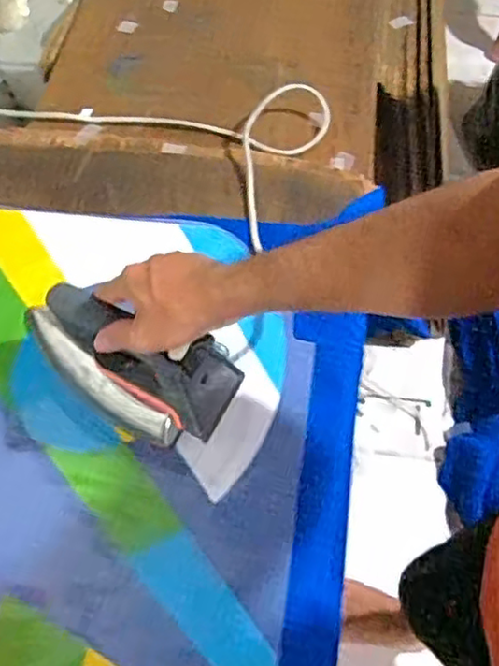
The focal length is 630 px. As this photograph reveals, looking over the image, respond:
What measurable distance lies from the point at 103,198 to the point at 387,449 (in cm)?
91.2

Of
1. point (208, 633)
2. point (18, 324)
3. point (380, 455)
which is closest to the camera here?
point (208, 633)

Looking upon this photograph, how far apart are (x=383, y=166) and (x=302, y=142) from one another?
0.722 ft

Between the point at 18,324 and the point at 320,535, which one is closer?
the point at 320,535

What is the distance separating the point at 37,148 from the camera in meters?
0.803

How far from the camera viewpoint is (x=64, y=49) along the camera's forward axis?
35.41 inches

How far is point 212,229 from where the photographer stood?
71.1cm

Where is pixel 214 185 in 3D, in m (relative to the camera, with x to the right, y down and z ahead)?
(-0.042, -0.181, 0.747)

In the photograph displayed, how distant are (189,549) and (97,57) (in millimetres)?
674

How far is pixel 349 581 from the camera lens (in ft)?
4.356

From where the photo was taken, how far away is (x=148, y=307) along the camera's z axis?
507mm

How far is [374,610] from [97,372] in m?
0.886

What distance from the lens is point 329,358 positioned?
2.124 feet

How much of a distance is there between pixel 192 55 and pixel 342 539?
25.94 inches

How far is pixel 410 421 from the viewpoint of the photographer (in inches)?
56.77

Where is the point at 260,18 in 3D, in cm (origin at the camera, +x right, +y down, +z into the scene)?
(1.2, -46.6, 85.6)

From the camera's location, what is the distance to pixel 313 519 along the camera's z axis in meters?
0.618

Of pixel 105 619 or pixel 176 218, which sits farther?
pixel 176 218

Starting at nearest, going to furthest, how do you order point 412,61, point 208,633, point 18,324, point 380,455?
point 208,633
point 18,324
point 412,61
point 380,455

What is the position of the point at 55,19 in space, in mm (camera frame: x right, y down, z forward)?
(-309, -496, 944)

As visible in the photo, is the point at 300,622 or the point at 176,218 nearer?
the point at 300,622

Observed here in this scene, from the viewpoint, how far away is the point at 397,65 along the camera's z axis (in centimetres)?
82.9

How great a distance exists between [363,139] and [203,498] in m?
0.449
